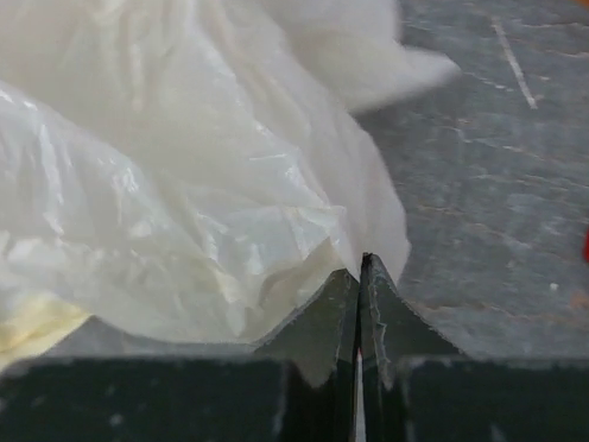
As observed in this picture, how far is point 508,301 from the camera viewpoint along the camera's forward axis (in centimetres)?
31.5

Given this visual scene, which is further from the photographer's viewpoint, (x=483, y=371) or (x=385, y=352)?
(x=385, y=352)

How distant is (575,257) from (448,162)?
10.7 centimetres

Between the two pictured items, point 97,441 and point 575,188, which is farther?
point 575,188

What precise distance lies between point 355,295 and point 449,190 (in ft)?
0.757

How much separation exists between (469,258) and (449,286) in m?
0.023

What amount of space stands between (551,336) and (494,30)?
0.209m

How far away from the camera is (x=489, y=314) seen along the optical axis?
0.313 m

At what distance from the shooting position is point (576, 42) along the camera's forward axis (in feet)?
1.098

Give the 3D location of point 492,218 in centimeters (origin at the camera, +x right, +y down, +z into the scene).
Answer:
(12.9, -0.2, 32.0)

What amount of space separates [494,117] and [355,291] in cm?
26.1

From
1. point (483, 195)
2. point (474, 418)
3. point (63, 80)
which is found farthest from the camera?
point (483, 195)

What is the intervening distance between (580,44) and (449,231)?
0.549ft

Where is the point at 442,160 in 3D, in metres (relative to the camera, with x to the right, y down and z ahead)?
(0.096, -0.039, 0.322)

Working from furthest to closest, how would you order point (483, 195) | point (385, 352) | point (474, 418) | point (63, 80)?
1. point (483, 195)
2. point (63, 80)
3. point (385, 352)
4. point (474, 418)

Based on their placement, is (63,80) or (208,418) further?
(63,80)

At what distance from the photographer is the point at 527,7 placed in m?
0.335

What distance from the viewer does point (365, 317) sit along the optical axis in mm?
99

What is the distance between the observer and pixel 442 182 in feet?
1.052

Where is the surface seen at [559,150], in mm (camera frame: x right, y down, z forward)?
(180, -48, 326)

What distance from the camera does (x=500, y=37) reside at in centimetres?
33.2

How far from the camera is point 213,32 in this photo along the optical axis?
18.6cm

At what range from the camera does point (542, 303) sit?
0.315m
